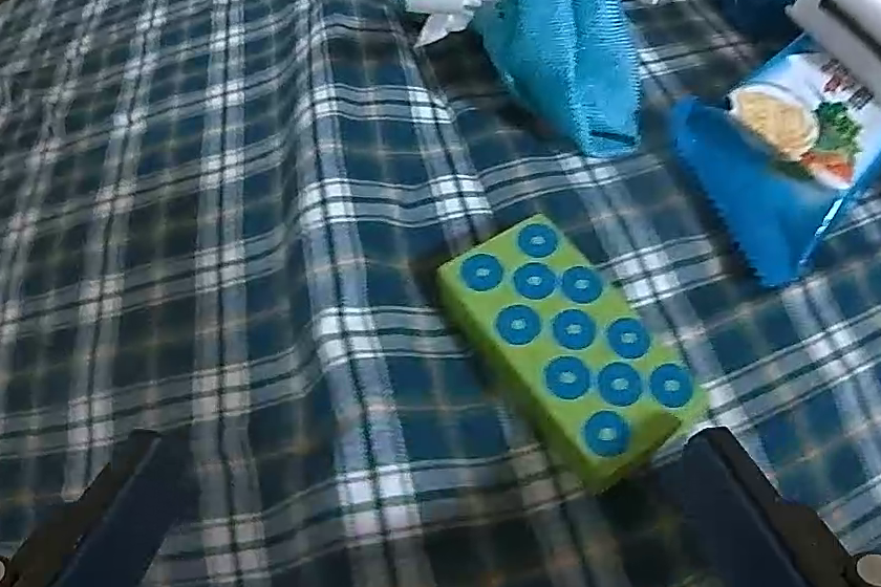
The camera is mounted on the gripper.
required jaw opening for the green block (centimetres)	3.2
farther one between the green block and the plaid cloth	plaid cloth
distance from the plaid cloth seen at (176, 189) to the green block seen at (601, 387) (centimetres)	13.9
